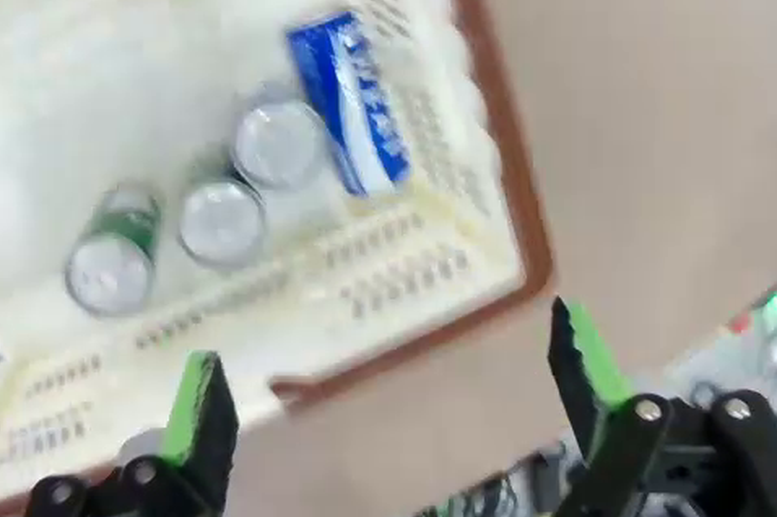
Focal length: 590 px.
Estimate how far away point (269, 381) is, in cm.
29.0
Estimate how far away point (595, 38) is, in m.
0.489
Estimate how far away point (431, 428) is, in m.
0.541
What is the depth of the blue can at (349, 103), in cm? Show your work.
Actual size ≈ 12.6 cm
Edges: (320, 21), (381, 193)
Size in the image = √((381 − 320)² + (193 − 21)²) = 182 px
Depth = focal length × actual size ÷ size in the image = 590 × 12.6 ÷ 182 = 40.8 cm
